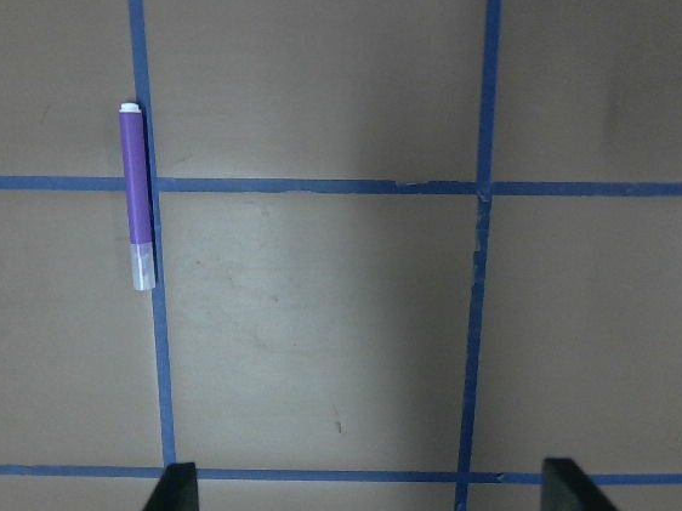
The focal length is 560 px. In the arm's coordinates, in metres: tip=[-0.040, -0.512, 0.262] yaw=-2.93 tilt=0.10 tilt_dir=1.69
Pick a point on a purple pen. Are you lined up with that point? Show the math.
Purple pen: at (131, 121)
Spot straight below the gripper: (344, 272)
Gap right in the image ≈ -0.146 m
Gap up in the image ≈ 0.112 m
Image right, in the arm's axes = (cos(yaw), sin(yaw)) = (cos(-2.93), sin(-2.93)) = (-0.978, -0.210)
Image up, in the arm's axes = (-sin(yaw), cos(yaw)) = (0.210, -0.978)
Move = gap right · image right + gap up · image up = -0.146 · (-0.978, -0.210) + 0.112 · (0.210, -0.978) = (0.166, -0.079) m
Goal = tip + move = (-0.040, -0.512) + (0.166, -0.079) = (0.126, -0.591) m
Length of the move = √(0.166² + (-0.079)²) = 0.184 m
Lined up (within 0.02 m)? 0.184 ≥ 0.02, so no
